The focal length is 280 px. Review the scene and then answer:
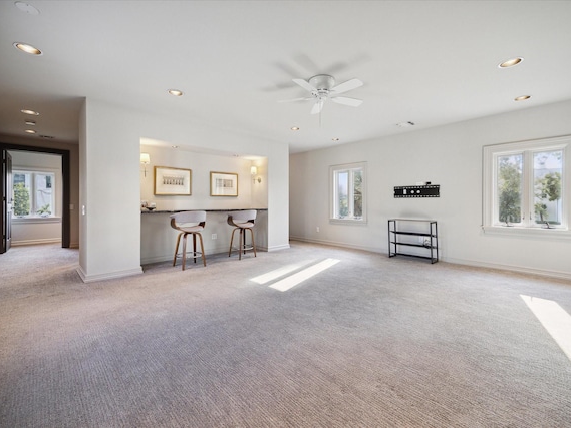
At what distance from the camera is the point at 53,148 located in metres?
6.66

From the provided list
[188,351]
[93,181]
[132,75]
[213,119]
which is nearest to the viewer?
[188,351]

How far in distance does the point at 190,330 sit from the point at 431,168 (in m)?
5.14

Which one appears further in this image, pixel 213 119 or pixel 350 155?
pixel 350 155

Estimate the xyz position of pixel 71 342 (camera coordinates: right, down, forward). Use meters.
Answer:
(-1.68, 1.01, 2.20)

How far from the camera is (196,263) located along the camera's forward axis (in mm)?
5101

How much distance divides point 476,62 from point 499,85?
88 cm

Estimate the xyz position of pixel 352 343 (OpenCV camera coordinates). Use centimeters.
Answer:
(53, 101, 220)

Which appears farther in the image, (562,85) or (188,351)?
(562,85)

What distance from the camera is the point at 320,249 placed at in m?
6.61

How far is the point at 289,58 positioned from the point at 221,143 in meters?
2.99

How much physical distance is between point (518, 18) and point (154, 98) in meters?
4.00

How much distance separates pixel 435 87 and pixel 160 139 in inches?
163

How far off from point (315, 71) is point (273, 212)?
3.75 metres

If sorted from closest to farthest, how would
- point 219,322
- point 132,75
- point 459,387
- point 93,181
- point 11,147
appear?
point 459,387 < point 219,322 < point 132,75 < point 93,181 < point 11,147

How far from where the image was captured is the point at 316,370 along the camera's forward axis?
1.84 meters

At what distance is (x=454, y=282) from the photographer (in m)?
3.90

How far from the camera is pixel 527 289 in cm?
358

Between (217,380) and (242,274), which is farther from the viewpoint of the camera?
(242,274)

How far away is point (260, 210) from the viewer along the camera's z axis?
21.2ft

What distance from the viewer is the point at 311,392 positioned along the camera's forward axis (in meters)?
1.62

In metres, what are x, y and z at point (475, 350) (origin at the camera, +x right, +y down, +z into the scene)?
(1.41, 1.01, 2.10)

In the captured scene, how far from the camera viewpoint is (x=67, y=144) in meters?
6.84
